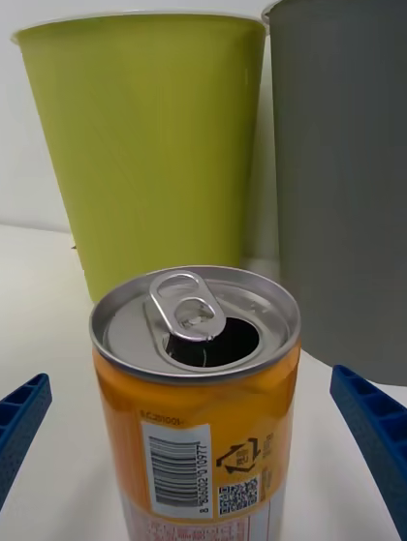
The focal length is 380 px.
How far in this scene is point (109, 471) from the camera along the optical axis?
203 mm

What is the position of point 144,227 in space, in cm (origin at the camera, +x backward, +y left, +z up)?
(-29.3, 4.5, 3.3)

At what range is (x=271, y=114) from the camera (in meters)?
0.365

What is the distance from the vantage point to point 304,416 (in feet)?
0.772

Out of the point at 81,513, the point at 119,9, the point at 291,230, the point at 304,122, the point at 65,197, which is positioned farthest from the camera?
the point at 119,9

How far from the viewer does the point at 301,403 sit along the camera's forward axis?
24.6cm

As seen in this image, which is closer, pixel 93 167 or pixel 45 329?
pixel 93 167

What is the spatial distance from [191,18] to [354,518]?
0.282m

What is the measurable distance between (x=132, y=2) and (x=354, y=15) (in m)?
0.317

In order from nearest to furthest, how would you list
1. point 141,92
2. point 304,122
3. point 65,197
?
1. point 304,122
2. point 141,92
3. point 65,197

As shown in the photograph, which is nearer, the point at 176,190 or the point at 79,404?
the point at 79,404

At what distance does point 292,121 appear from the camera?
9.08 inches

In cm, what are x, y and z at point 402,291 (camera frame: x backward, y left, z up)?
(-22.6, -11.7, -1.3)

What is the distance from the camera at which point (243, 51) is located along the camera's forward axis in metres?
0.260

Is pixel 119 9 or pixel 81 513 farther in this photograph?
pixel 119 9

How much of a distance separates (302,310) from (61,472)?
18.9cm

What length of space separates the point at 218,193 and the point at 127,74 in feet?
0.358

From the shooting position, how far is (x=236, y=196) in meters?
0.325

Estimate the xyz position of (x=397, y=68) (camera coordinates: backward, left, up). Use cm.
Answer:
(-17.4, -8.8, 9.2)

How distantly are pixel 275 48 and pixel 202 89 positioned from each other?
0.052 metres

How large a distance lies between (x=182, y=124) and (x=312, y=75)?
92mm

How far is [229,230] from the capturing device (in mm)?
335

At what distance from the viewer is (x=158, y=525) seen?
0.093 meters
